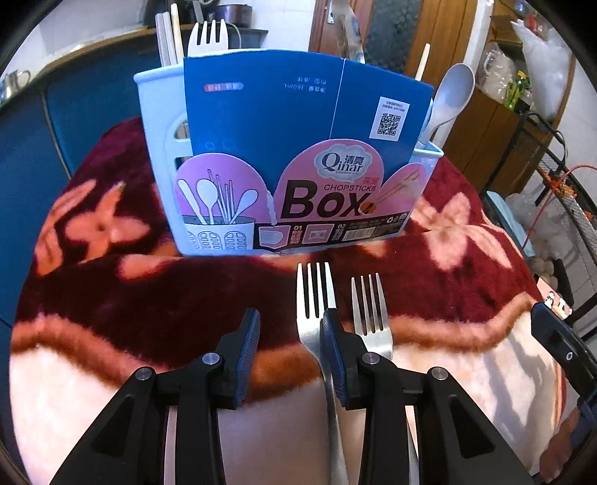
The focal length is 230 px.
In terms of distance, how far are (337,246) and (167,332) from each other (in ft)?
0.407

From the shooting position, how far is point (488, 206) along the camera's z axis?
1.273 ft

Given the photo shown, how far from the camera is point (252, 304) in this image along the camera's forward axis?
0.420 ft

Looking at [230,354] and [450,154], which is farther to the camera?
[450,154]

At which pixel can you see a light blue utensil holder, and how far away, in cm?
(161, 157), 9.3 cm

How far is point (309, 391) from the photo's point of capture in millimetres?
102

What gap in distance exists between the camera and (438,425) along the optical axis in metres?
0.043

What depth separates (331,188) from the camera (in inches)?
4.62

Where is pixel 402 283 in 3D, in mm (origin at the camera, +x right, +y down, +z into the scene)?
(76, 20, 149)

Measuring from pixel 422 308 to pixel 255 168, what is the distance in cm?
13.6

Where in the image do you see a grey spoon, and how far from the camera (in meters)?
(447, 100), 0.113 meters

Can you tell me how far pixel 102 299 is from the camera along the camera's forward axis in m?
0.112

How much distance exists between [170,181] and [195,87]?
2.04 inches

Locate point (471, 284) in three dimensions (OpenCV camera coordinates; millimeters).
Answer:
(155, 25, 155)

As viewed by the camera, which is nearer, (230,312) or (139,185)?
(230,312)

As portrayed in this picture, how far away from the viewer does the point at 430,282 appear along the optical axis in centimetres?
15.1

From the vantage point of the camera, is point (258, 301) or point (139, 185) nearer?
point (258, 301)

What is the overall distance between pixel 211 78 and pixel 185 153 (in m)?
0.038

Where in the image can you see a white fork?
(208, 48)

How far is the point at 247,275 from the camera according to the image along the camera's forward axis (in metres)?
0.139
